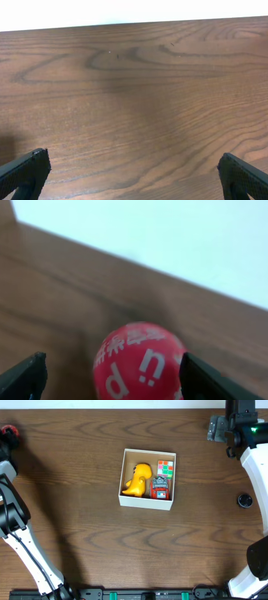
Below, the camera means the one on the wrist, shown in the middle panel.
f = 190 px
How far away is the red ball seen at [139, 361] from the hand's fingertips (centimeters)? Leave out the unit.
1.6

